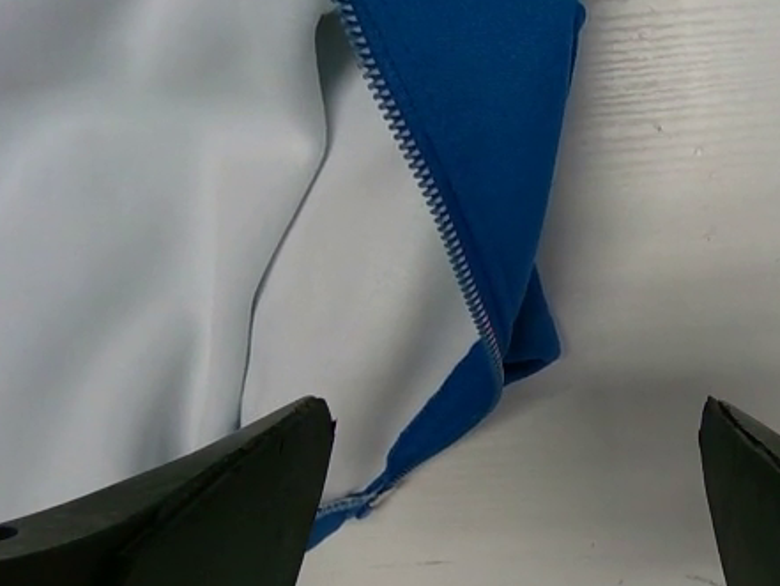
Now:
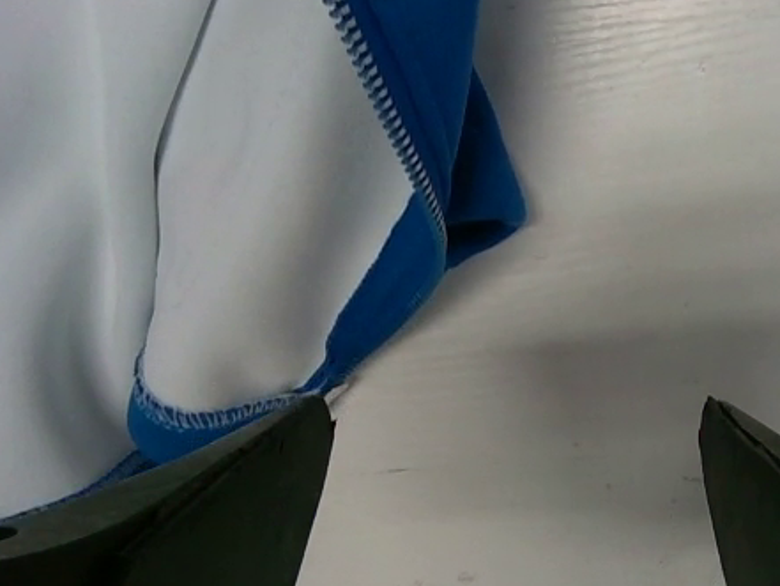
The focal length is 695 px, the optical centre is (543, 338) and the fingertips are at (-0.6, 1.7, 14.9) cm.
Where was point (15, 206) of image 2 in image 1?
[127, 331]
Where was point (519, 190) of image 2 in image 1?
[556, 335]
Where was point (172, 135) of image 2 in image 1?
[268, 283]
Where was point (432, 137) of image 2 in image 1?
[497, 295]
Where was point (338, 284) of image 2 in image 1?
[406, 409]
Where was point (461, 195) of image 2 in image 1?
[515, 344]
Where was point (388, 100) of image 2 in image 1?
[462, 256]
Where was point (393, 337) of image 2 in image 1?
[445, 449]
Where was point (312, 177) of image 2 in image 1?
[399, 330]
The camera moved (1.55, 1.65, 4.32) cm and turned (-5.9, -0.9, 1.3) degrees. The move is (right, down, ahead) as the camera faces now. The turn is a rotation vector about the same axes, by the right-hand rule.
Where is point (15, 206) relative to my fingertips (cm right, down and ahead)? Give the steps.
Match in image 1: (127, 331)
Lens distortion: small
With the camera's turn undone = (127, 331) rotated by (5.9, 0.9, -1.3) degrees = (139, 269)
Disparity in x = 139 - 15 = 124 px
Pixels from centre = 139 - 543 = -404 px
Depth = (focal length · move right - pixels from centre · move ahead) / disparity = (695 · 1.55 - (-404) · 4.32) / 124 = (1077.25 - (-1745.28)) / 124 = 2822.53 / 124 = 22.8 cm
Right of the camera ≈ -17.6 cm
Down from the camera ≈ -4.4 cm
From the fingertips = (right, down, depth) - fingertips = (-17.6, -4.4, 22.8) - (-0.6, 1.7, 14.9) = (-17.0, -6.1, 7.9) cm
Between the fingers? no
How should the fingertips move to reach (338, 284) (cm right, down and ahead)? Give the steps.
Match in image 1: (406, 409)
Lens distortion: small
With the camera's turn undone = (406, 409) rotated by (5.9, 0.9, -1.3) degrees = (419, 340)
Disparity in x = 419 - 338 = 81 px
Pixels from centre = 419 - 543 = -124 px
Depth = (focal length · move right - pixels from centre · move ahead) / disparity = (695 · 1.55 - (-124) · 4.32) / 81 = (1077.25 - (-535.68)) / 81 = 1612.93 / 81 = 19.9 cm
Right of the camera = (x - centre x) · depth / focal length = (338 - 543) · 19.9 / 695 = -5.9 cm
Down from the camera = (y - centre y) · depth / focal length = (284 - 338) · 19.9 / 695 = -1.5 cm
From the fingertips = (right, down, depth) - fingertips = (-5.9, -1.5, 19.9) - (-0.6, 1.7, 14.9) = (-5.3, -3.2, 5.0) cm
Between the fingers? no
